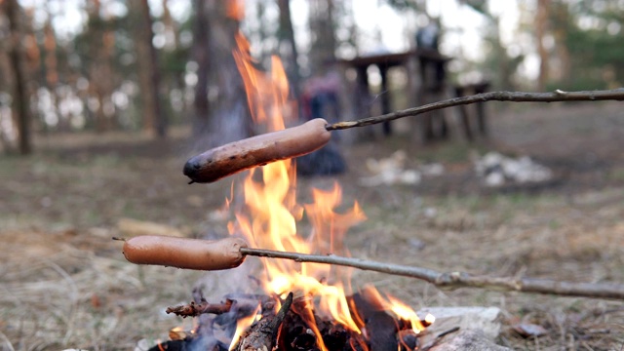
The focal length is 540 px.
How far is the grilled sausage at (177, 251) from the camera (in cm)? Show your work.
Endpoints: (122, 252), (245, 255)
Actual size ≈ 35.1 cm
Size in the image = √((245 - 122)² + (255 - 252)²) = 123 px
Depth = focal length × actual size / size in the image = 540 × 35.1 / 123 = 154.1 cm
